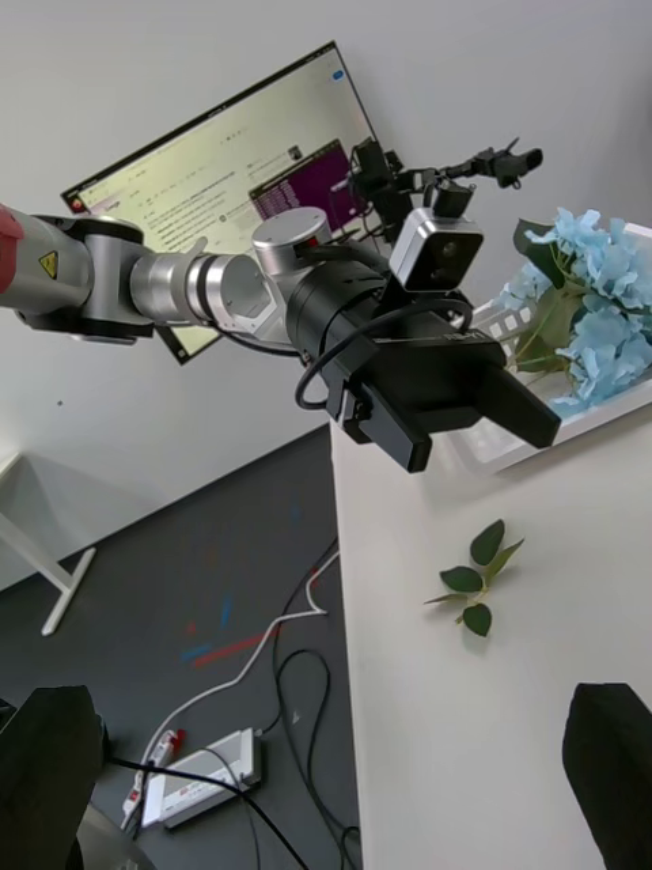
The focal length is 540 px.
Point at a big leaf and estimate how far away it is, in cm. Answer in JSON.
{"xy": [489, 541], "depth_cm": 60.0}
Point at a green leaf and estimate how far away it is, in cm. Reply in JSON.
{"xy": [461, 578], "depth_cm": 57.9}
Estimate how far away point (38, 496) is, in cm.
293.7
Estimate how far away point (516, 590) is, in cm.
54.2
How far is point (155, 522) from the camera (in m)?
3.00
